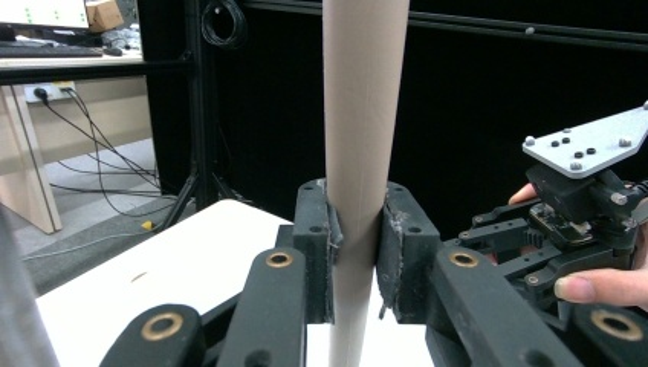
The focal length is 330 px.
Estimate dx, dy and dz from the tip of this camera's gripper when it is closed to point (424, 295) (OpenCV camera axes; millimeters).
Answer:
(15, 20, -32)

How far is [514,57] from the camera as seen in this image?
0.93 m

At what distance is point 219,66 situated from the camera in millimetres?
1350

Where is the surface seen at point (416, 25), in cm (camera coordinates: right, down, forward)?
(27.9, -47.8, 99.7)

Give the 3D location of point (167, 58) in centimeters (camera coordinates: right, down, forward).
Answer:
(-59.1, -47.1, 124.5)

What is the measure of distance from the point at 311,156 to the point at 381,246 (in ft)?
4.07

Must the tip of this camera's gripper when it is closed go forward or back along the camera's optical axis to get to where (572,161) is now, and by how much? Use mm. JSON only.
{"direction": "forward", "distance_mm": 87}

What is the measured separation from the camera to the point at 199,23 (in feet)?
3.92

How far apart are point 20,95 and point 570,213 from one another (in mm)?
1657

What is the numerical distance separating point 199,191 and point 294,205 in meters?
0.45

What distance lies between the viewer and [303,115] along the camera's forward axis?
127.7 centimetres

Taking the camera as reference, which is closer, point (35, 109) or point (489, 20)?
point (489, 20)

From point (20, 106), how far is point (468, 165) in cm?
162.0

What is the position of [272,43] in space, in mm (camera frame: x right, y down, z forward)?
(-189, -518, 1224)

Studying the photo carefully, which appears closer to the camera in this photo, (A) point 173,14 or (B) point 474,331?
(B) point 474,331

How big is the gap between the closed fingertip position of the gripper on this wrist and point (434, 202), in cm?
113.3

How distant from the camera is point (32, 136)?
4.249 ft

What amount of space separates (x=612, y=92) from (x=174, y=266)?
3.644ft

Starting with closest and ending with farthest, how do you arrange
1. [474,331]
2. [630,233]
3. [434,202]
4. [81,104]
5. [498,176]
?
[474,331] → [630,233] → [498,176] → [434,202] → [81,104]

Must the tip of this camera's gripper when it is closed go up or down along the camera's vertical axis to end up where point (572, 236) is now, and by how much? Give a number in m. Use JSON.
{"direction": "down", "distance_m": 0.028}

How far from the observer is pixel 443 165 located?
1.12m

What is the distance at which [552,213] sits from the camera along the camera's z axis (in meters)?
0.24

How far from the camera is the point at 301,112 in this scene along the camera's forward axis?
1.28 metres

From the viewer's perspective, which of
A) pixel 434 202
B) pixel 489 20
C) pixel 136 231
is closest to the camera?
pixel 489 20

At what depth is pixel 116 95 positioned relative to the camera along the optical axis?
147.8 centimetres

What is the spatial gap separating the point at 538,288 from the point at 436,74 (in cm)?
94.6
